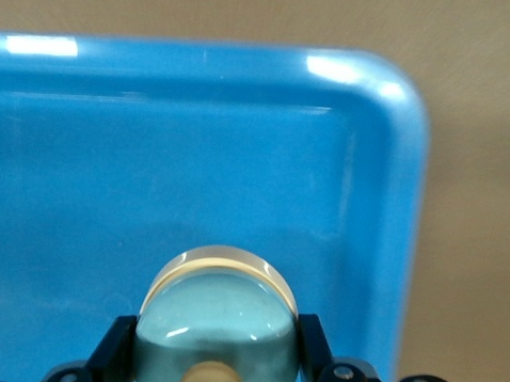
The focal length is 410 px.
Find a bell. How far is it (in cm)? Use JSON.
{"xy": [216, 324], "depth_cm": 13.1}
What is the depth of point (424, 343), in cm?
22.3
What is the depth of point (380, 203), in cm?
17.6
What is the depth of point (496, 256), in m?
0.21
